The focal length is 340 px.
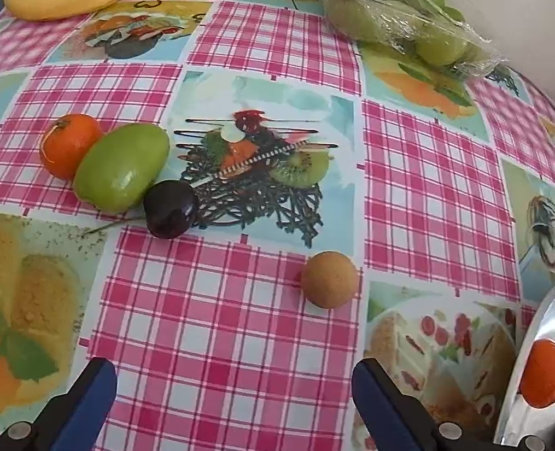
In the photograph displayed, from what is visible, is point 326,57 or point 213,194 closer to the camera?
point 213,194

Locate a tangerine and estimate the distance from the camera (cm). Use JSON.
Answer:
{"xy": [69, 145], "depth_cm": 14.1}

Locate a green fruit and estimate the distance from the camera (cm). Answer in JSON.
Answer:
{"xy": [121, 166], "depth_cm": 13.8}

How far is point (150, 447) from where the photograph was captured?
113 mm

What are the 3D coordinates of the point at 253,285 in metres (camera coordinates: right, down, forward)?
(-0.011, 0.028, 0.154)

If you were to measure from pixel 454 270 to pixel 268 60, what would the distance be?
7.33 inches

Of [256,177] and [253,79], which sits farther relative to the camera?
[253,79]

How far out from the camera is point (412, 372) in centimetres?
14.8

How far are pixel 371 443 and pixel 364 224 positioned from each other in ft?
0.370

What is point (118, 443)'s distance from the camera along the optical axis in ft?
0.363

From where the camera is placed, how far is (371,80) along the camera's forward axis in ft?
0.777

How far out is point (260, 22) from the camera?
10.18 inches

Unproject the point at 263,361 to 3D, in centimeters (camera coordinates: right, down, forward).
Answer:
(-0.5, 6.0, 14.0)

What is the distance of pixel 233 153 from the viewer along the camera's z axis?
18.6cm

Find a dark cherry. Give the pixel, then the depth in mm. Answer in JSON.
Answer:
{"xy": [171, 209], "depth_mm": 144}

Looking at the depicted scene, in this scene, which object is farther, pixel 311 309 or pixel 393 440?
pixel 311 309

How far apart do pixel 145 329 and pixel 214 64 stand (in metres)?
0.182

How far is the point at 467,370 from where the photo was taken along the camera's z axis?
6.04 inches

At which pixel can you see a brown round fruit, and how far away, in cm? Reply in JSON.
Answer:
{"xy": [329, 279], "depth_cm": 14.0}

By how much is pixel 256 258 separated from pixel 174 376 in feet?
0.220

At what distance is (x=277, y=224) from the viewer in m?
0.170
